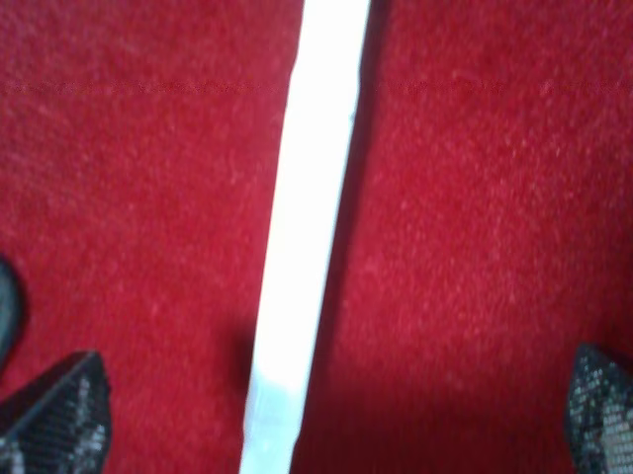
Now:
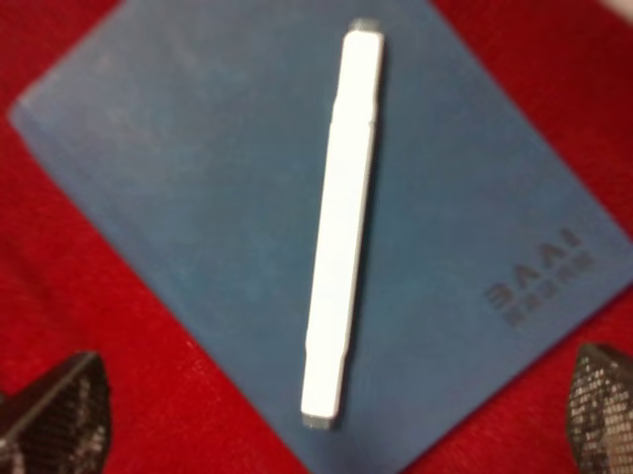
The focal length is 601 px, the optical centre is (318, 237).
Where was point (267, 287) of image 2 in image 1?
out of view
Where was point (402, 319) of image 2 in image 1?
out of view
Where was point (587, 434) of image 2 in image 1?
on the gripper
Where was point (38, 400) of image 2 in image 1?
on the gripper
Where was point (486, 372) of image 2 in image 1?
out of view
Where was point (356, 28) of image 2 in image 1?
out of view
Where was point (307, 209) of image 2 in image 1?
out of view
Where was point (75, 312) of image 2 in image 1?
out of view
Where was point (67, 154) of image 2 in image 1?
out of view
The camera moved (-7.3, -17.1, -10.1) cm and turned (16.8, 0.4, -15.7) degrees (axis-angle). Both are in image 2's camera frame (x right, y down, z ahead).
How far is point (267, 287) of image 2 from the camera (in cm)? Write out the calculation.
Match in image 1: out of view, so can't triangulate
Depth ~ 23.8 cm
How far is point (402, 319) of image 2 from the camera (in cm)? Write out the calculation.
Match in image 1: out of view, so can't triangulate
Depth ~ 23.7 cm
